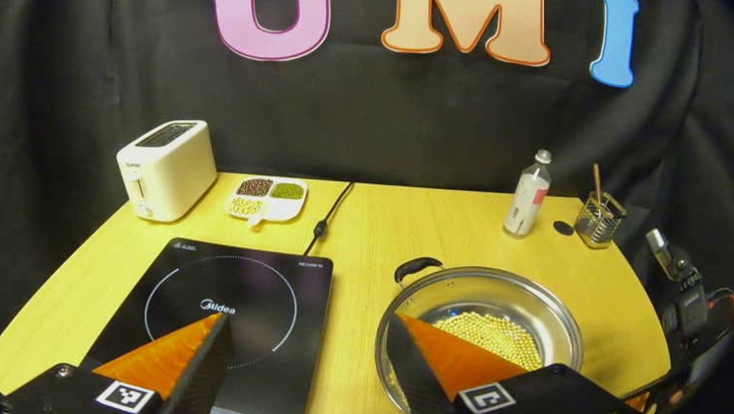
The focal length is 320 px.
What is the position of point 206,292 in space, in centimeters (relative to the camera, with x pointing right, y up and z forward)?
(-20.1, -12.9, 35.4)

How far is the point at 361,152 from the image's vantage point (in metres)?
0.688

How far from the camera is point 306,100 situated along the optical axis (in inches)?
24.46

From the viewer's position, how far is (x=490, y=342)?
363 millimetres

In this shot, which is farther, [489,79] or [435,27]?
[489,79]

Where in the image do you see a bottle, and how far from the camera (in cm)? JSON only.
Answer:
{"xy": [526, 195], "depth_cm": 53.3}

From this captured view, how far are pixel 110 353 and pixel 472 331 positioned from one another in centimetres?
44.9

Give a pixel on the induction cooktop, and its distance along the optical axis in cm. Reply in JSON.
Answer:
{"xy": [266, 322], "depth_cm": 33.6}

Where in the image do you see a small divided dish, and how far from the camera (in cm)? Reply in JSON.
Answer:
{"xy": [268, 198], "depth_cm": 62.4}

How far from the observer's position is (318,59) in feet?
1.855

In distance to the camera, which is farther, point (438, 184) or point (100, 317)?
point (438, 184)

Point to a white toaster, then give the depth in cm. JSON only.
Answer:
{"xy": [165, 169], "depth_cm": 47.6}

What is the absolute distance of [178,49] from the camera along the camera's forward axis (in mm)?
546

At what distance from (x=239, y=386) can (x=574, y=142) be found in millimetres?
818

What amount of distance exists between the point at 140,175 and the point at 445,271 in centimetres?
53.1

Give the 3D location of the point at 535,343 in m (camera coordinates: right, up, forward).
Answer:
(0.244, -0.214, 0.354)

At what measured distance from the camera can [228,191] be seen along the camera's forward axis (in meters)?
0.653

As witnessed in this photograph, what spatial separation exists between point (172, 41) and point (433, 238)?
0.757 metres

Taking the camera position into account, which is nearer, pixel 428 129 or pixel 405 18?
pixel 405 18

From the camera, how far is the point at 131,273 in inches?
15.90

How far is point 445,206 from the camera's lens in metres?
0.676

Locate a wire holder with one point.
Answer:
(596, 220)
